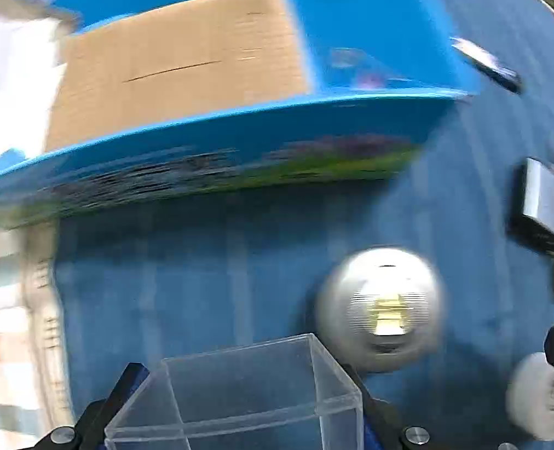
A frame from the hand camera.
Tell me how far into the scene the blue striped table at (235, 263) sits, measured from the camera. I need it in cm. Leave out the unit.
25.9
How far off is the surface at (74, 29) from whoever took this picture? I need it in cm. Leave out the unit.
26.2
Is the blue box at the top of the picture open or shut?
The blue box is open, with its brown inside showing.
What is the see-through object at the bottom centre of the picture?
A clear part of the gripper
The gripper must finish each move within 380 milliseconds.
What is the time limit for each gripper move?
Each gripper move must finish within 380 milliseconds.
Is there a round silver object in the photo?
Yes, there is.
